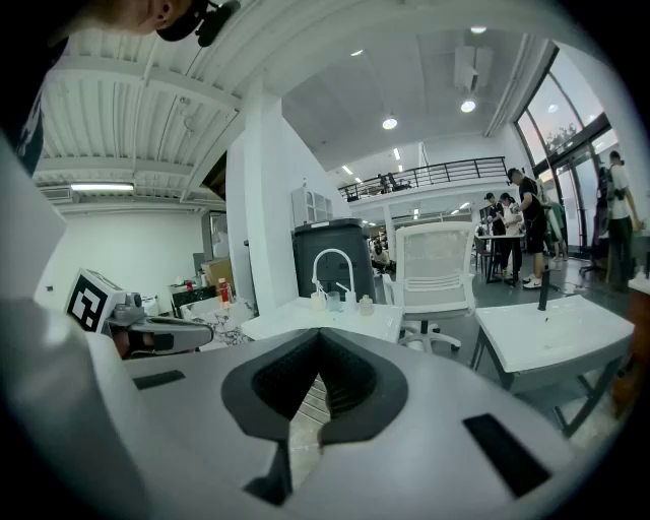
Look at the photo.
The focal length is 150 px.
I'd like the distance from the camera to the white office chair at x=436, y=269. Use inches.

29.5

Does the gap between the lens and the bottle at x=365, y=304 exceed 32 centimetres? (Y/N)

Y

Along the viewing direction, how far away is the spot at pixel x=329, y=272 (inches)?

42.7

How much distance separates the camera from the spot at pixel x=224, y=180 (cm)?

243.4

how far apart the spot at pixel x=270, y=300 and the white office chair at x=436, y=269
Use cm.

102.4

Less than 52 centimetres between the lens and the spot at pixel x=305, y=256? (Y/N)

N

